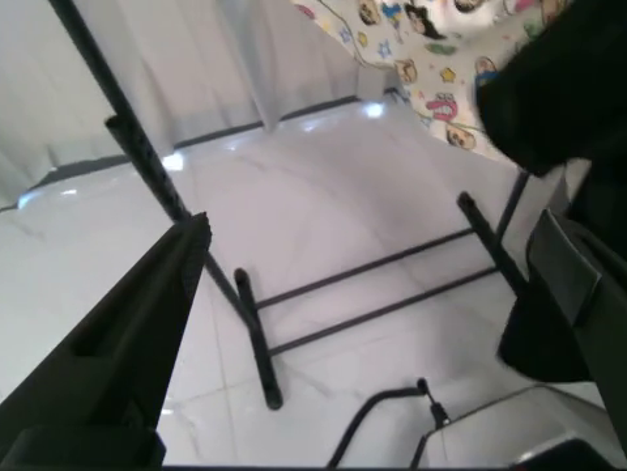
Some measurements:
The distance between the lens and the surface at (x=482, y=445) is 0.7 m.
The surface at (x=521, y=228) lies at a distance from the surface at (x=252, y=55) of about 1.0 m.
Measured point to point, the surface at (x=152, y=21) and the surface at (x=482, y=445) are 1.3 m apart.
